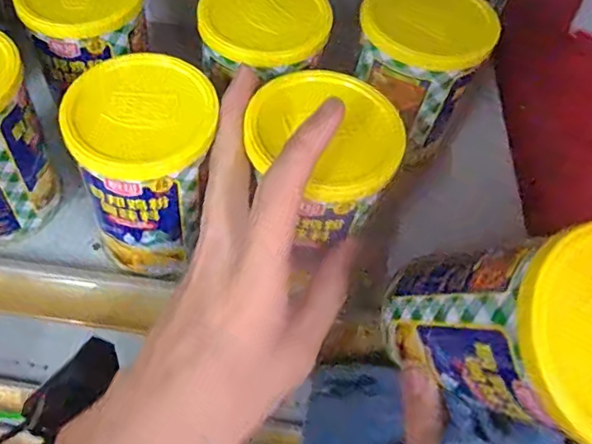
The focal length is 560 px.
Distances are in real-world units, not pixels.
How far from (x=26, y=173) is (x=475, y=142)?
38.3cm

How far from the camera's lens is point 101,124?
252 mm

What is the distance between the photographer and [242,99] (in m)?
0.267

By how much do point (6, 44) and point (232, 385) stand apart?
8.06 inches

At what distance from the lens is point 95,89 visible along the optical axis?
0.845ft

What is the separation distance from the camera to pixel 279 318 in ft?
0.796

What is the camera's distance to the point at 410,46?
0.307 meters

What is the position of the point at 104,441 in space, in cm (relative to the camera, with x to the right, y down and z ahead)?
(-9.4, 10.4, 27.2)

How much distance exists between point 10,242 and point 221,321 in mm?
173

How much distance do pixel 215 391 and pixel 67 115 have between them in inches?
5.72

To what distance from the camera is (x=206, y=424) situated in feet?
0.856

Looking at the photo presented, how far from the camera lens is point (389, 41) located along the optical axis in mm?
310

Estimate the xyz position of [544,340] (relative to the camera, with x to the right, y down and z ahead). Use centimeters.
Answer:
(7.7, 3.6, 19.5)

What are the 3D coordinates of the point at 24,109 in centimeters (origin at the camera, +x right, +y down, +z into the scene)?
(-14.5, -6.0, 27.5)

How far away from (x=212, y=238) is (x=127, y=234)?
0.217ft

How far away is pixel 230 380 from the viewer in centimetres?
25.2

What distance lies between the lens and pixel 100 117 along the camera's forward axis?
25.3 centimetres
